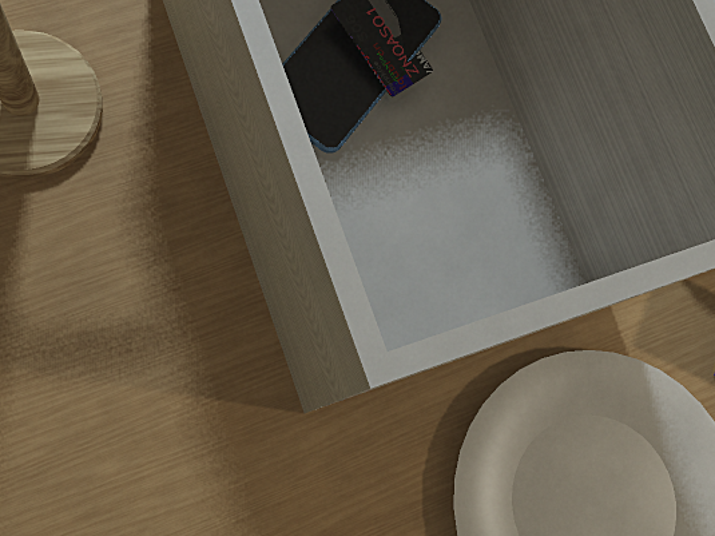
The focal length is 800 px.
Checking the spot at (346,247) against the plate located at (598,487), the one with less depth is the spot at (346,247).
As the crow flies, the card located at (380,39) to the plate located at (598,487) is 38.3 cm.
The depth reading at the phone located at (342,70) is 63.6 cm.
